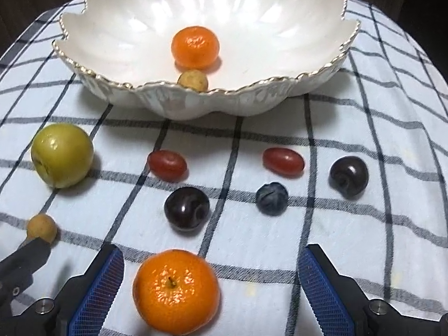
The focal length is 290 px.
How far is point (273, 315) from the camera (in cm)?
14.9
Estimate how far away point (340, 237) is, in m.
0.17
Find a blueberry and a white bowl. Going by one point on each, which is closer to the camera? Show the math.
Blueberry: at (271, 199), depth ~ 18.0 cm
White bowl: at (283, 35), depth ~ 28.9 cm
Comparison: 18.0 < 28.9
Closer to the camera: blueberry
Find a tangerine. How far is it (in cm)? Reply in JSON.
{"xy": [176, 290], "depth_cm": 12.9}
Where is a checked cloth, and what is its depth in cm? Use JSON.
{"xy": [425, 241], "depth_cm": 16.0}
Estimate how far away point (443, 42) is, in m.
0.48
